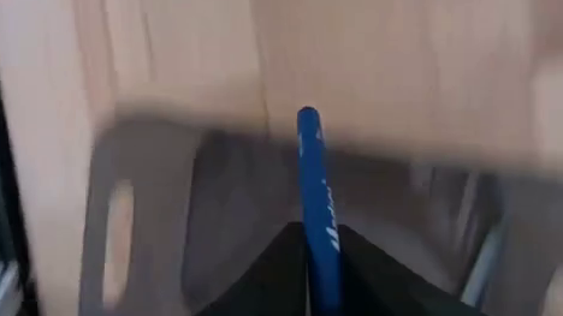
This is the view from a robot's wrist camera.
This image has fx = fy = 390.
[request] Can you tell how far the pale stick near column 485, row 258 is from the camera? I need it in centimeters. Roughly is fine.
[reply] 20 cm.
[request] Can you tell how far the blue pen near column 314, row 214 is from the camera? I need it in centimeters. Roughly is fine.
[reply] 10 cm.
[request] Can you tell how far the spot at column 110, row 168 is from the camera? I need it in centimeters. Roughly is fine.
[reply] 25 cm.
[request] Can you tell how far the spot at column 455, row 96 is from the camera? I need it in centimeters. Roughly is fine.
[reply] 20 cm.
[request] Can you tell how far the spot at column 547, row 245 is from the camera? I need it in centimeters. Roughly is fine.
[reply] 19 cm.
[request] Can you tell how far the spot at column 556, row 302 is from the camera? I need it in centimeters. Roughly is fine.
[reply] 19 cm.
